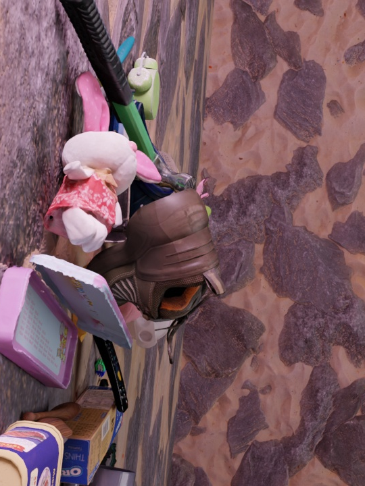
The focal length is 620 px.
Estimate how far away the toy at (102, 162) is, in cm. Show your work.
Edges: (95, 77), (59, 235)
Real size across the line of sight ≈ 17.0 cm
Size in pixels = sqrt((95 - 59)^2 + (235 - 77)^2) = 162 px
Depth = focal length * real size / size in pixels = 620 * 17.0 / 162 = 65.1 cm
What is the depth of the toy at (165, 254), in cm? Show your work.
Edges: (176, 190), (176, 319)
Real size across the line of sight ≈ 17.8 cm
Size in pixels = 319 - 190 = 129 px
Depth = focal length * real size / size in pixels = 620 * 17.8 / 129 = 85.6 cm
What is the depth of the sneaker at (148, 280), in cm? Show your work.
Edges: (209, 208), (118, 304)
Real size across the line of sight ≈ 14.2 cm
Size in pixels = sqrt((209 - 118)^2 + (304 - 208)^2) = 132 px
Depth = focal length * real size / size in pixels = 620 * 14.2 / 132 = 66.7 cm
